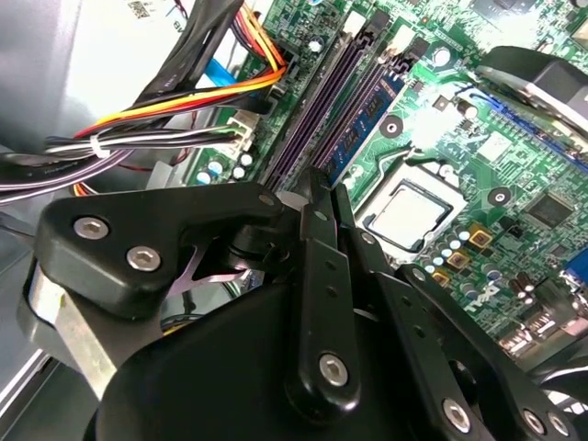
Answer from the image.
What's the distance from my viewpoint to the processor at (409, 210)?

0.206 meters

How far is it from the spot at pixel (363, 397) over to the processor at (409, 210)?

0.150 meters

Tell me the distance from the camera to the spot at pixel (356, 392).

0.064 meters

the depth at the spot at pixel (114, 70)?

0.202 meters

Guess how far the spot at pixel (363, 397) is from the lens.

0.071 meters

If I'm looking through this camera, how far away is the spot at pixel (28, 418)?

0.201 meters

